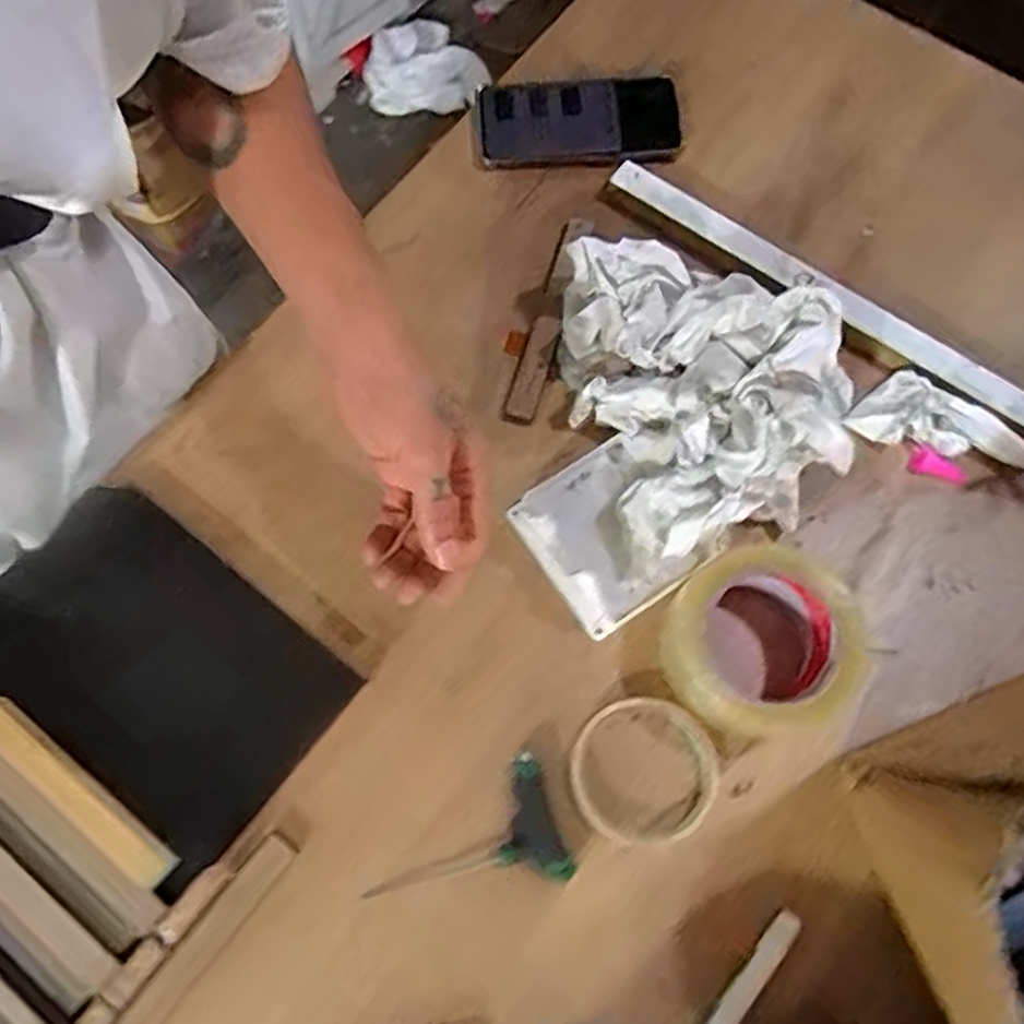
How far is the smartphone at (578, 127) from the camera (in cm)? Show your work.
Edges: (473, 127), (679, 117)
Actual span across the line of sight ≈ 16.8 cm
Span in the image = √((679 - 473)² + (127 - 117)²) = 206 px
Focal length ≈ 730 px
Distance from the camera = focal length × actual span / span in the image = 730 × 16.8 / 206 = 59.5 cm
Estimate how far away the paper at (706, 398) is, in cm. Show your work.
Edges: (653, 239), (653, 561)
Actual span across the line of sight ≈ 21.3 cm
Span in the image = 561 - 239 = 322 px
Distance from the camera = focal length × actual span / span in the image = 730 × 21.3 / 322 = 48.3 cm
